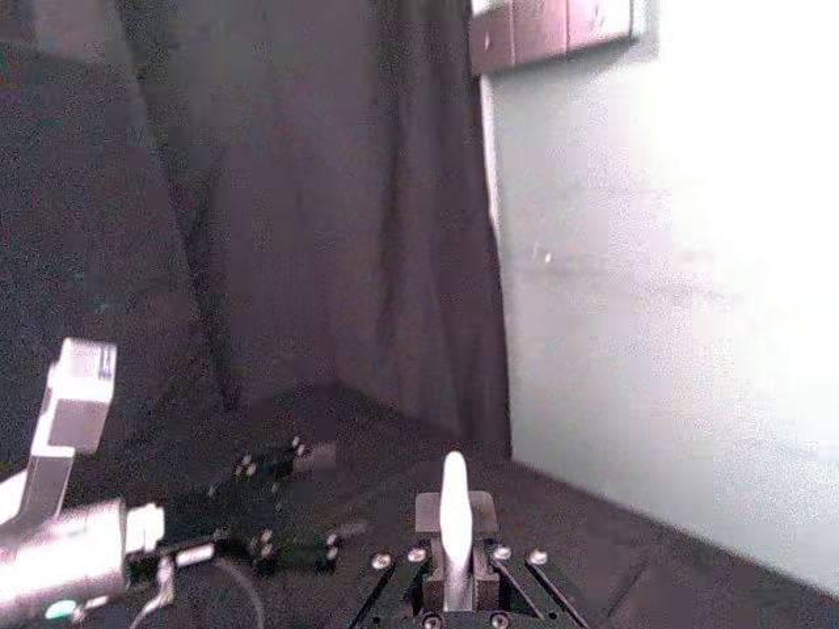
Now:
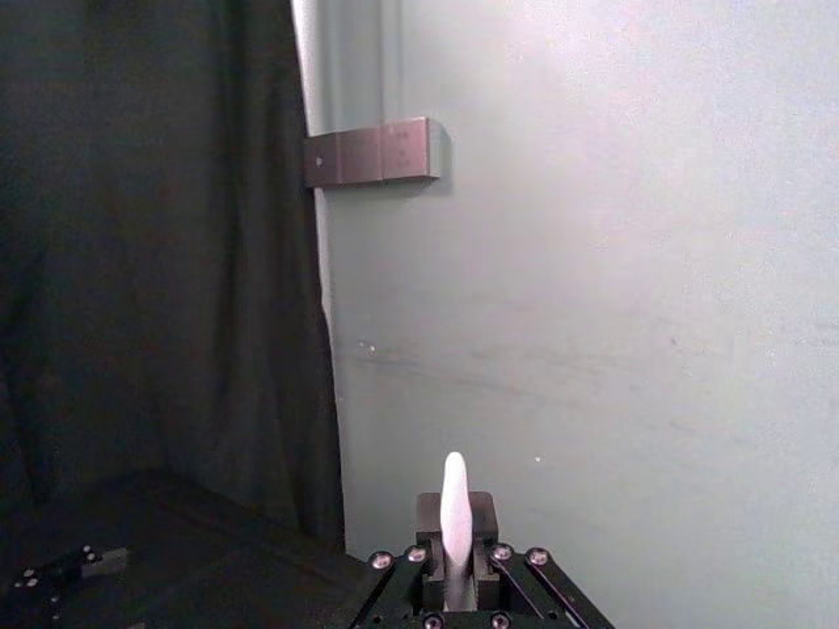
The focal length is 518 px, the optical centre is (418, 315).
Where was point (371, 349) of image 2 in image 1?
[547, 259]
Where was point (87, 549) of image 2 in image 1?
[295, 443]
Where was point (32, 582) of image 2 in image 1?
[250, 470]
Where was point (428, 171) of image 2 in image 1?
[630, 28]
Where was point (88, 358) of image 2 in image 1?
[262, 269]
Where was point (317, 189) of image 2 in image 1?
[484, 77]
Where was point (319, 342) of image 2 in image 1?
[487, 253]
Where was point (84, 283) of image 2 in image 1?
[255, 192]
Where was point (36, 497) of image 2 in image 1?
[226, 403]
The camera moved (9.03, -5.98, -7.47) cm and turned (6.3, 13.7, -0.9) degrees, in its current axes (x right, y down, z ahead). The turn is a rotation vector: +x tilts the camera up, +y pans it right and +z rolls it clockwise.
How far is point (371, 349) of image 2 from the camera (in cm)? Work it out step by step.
In image 1: (547, 259)
Lens distortion: small
With the camera's turn undone = (547, 259) rotated by (-6.3, -13.7, 0.9) degrees = (420, 318)
Shift in x = 420 - 371 = 49 px
Pixels from centre = 420 - 418 = 2 px
Depth = (focal length × move right - pixels from centre × move ahead) / shift = (518 × 9.03 - 2 × (-7.47)) / 49 = (4677.54 - (-14.94)) / 49 = 4692.48 / 49 = 95.8 cm
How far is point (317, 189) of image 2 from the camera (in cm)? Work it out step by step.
In image 1: (484, 77)
Lens distortion: small
With the camera's turn undone = (484, 77) rotated by (-6.3, -13.7, 0.9) degrees = (362, 144)
Shift in x = 362 - 317 = 45 px
Pixels from centre = 362 - 418 = -56 px
Depth = (focal length × move right - pixels from centre × move ahead) / shift = (518 × 9.03 - (-56) × (-7.47)) / 45 = (4677.54 - 418.32) / 45 = 4259.22 / 45 = 94.6 cm
